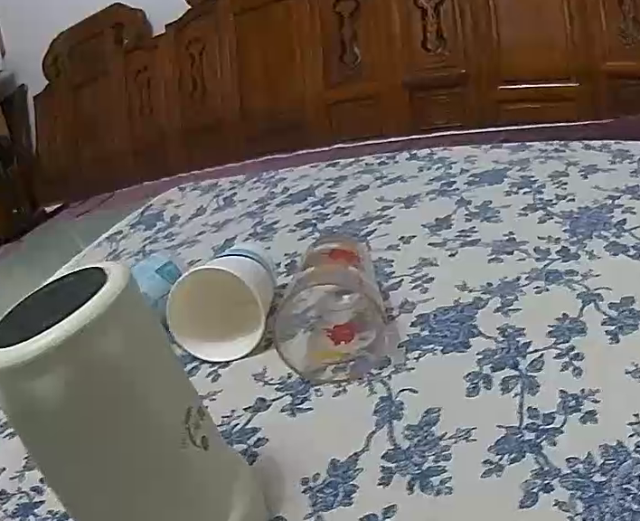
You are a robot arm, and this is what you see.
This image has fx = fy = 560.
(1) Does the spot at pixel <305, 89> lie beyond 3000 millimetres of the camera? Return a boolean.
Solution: False
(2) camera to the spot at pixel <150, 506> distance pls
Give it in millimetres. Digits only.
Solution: 193
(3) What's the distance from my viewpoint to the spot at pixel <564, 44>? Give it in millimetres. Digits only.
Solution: 1202
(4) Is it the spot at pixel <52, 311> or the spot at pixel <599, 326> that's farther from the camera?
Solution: spot at pixel <599, 326>
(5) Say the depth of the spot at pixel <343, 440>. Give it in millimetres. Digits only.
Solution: 282
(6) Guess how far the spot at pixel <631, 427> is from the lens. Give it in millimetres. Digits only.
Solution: 230
